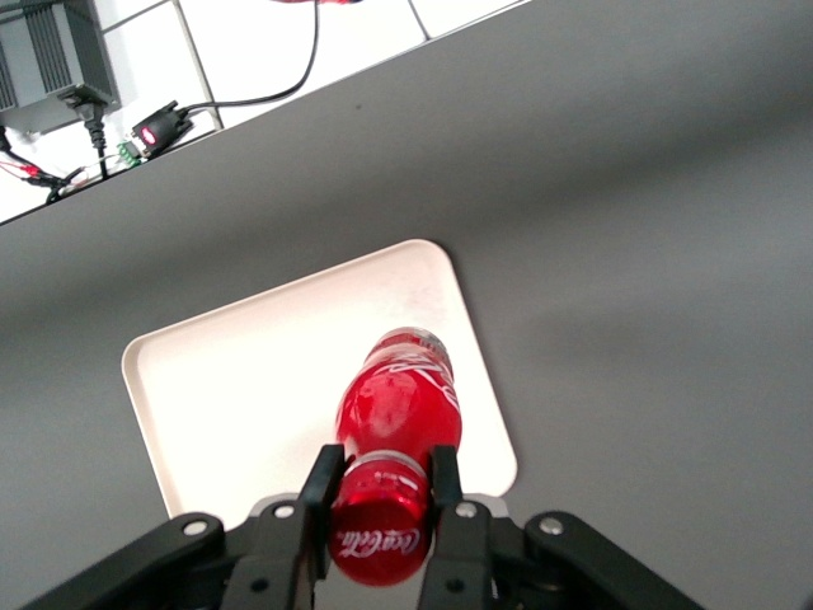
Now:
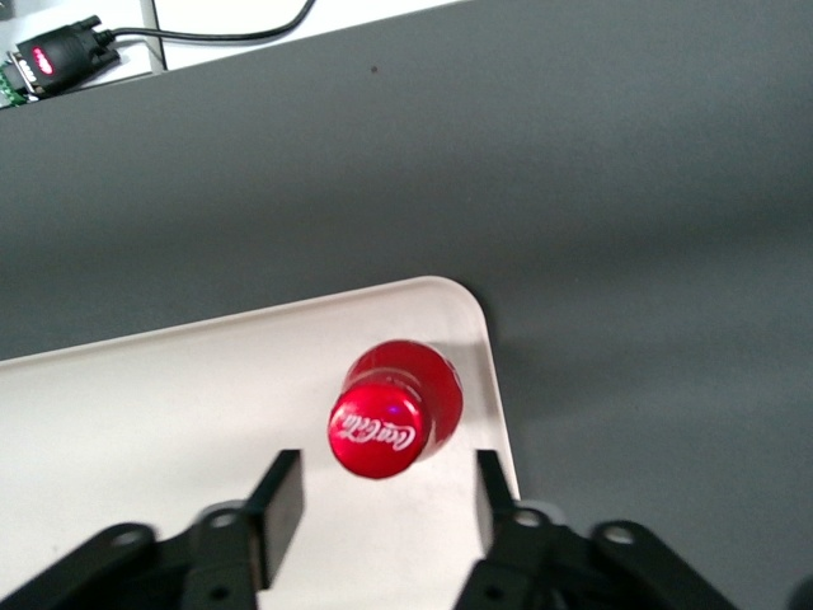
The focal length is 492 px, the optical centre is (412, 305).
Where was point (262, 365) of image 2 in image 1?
[315, 311]
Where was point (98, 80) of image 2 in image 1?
[181, 141]
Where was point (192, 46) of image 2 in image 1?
[238, 108]
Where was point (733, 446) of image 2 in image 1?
[624, 324]
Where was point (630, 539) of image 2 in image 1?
on the gripper
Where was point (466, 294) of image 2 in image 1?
[438, 249]
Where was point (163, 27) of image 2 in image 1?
[216, 100]
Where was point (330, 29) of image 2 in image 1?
[326, 84]
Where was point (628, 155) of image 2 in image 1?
[534, 140]
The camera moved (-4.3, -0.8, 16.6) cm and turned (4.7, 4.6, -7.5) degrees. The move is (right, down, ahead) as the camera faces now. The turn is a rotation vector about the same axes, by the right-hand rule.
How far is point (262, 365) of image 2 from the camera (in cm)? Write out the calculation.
Match in image 1: (315, 311)
Lens distortion: small
Without the rotation = (315, 311) rotated by (-4.7, -4.6, 7.5) degrees = (270, 336)
Disparity in y = 336 - 365 = -29 px
Pixels from centre = 336 - 305 = 31 px
Depth = (focal length * move down - pixels from centre * move ahead) / disparity = (492 * (-0.8) - 31 * 16.6) / (-29) = (-393.6 - 514.6) / (-29) = -908.2 / (-29) = 31.3 cm
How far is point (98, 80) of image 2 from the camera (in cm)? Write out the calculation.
Match in image 1: (181, 141)
Lens distortion: small
Without the rotation = (181, 141) rotated by (-4.7, -4.6, 7.5) degrees = (159, 148)
Disparity in y = 148 - 80 = 68 px
Pixels from centre = 148 - 305 = -157 px
Depth = (focal length * move down - pixels from centre * move ahead) / disparity = (492 * (-0.8) - (-157) * 16.6) / 68 = (-393.6 - (-2606.2)) / 68 = 2212.6 / 68 = 32.5 cm
